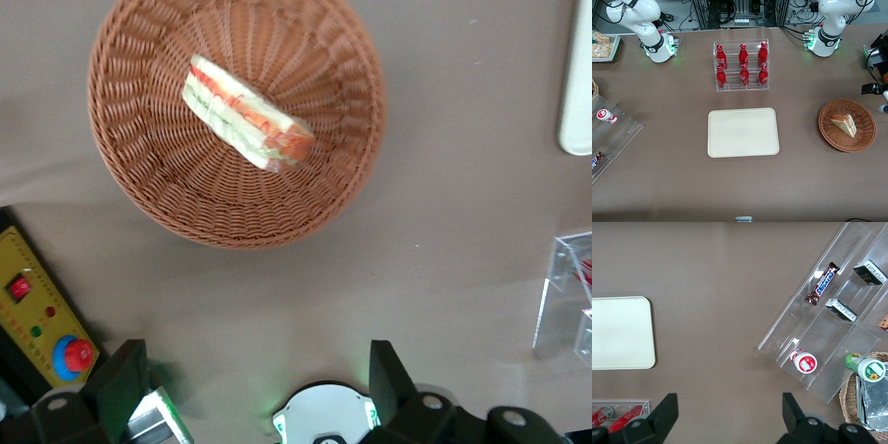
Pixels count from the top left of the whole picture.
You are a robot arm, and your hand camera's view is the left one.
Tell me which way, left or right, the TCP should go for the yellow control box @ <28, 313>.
Left.
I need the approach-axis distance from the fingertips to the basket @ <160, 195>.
28 cm.
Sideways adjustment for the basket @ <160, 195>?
Left 13 cm.
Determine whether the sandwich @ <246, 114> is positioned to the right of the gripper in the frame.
Nope.
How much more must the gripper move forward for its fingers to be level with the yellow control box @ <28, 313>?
28 cm.
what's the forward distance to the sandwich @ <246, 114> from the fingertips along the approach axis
19 cm.
